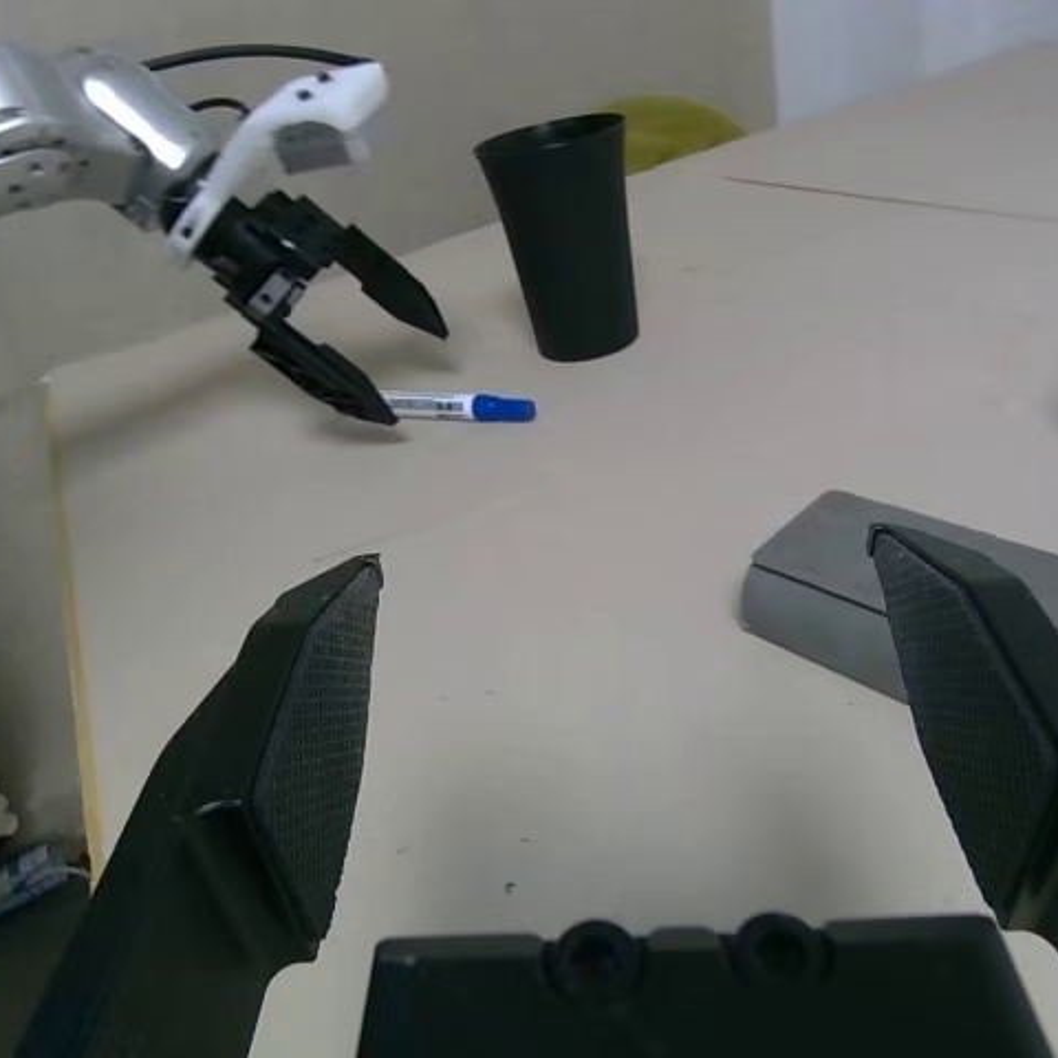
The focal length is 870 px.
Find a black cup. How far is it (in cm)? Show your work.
Pixel: (556, 177)
Edges: (547, 124), (594, 358)
Apparent size = √((594 − 547)² + (358 − 124)²) = 239 px
Physical size ≈ 13.5 cm
Depth = focal length × physical size ÷ apparent size = 870 × 13.5 ÷ 239 = 49.1 cm
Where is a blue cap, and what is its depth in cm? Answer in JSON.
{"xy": [492, 408], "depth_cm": 46.5}
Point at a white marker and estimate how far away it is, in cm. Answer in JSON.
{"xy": [413, 406], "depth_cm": 48.5}
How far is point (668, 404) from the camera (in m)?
0.451
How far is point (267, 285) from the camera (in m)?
0.419
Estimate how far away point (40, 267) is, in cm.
94.1
